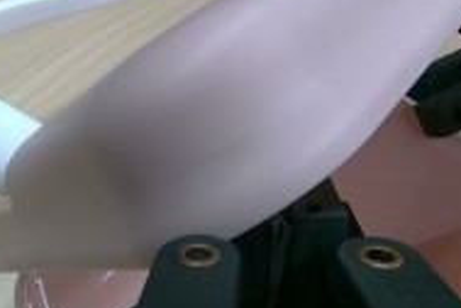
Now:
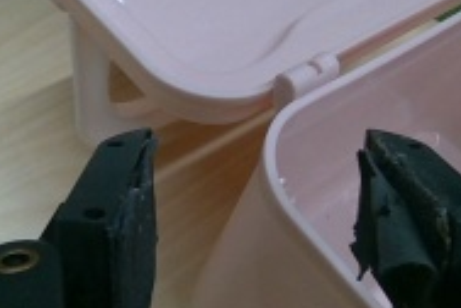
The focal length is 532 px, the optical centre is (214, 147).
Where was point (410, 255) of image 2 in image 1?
on the gripper
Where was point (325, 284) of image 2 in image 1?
out of view
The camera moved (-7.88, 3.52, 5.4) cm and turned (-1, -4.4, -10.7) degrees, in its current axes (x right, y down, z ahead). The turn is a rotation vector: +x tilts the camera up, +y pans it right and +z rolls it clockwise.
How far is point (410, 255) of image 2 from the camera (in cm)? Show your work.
Match in image 1: it moves with the camera, so can't triangulate
Depth: about 7.9 cm
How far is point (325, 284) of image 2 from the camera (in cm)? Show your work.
Match in image 1: out of view, so can't triangulate
Depth: about 13.4 cm
